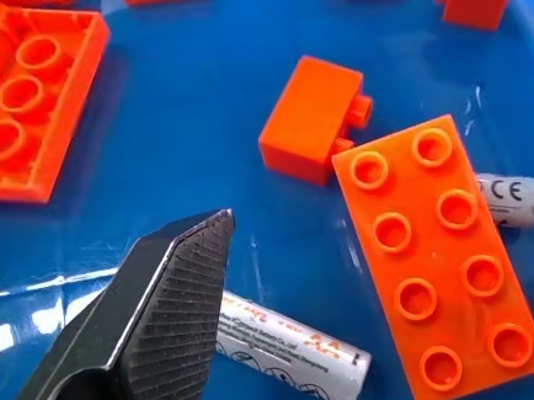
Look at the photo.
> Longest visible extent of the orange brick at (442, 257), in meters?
Roughly 0.059 m
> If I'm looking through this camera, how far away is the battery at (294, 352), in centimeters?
Roughly 10.4 cm
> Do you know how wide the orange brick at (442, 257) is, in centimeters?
Roughly 2.9 cm
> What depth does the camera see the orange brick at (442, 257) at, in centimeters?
Roughly 10.6 cm
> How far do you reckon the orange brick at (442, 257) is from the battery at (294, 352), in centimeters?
Roughly 3.8 cm
